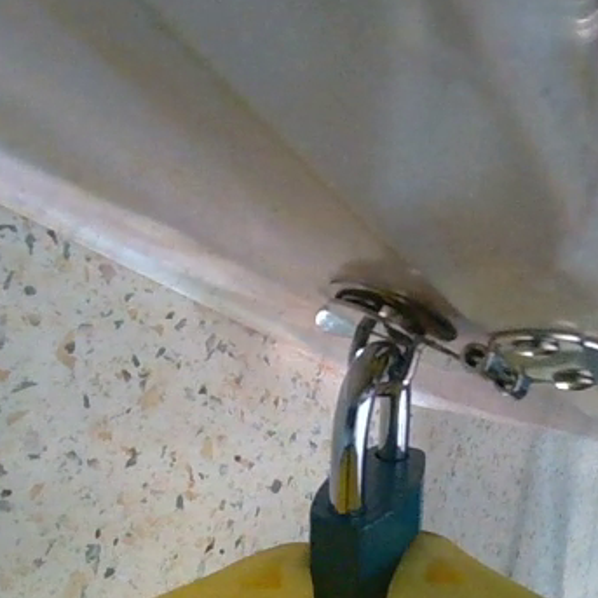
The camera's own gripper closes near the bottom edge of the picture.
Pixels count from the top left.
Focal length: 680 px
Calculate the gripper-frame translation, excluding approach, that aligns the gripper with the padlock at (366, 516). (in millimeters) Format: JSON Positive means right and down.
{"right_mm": 2, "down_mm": -17}
